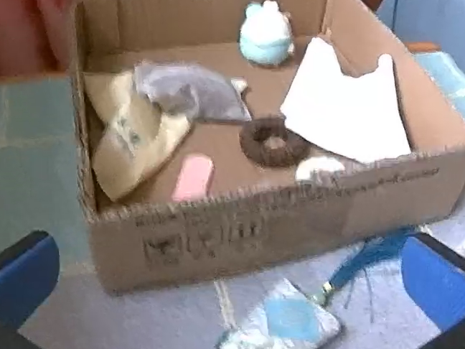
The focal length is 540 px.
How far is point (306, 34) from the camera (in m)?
0.53
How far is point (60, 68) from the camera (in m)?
0.72
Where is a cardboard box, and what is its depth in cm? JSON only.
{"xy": [258, 219], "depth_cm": 29.5}
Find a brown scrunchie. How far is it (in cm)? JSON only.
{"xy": [270, 144], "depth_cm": 39.1}
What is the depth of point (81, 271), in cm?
31.9
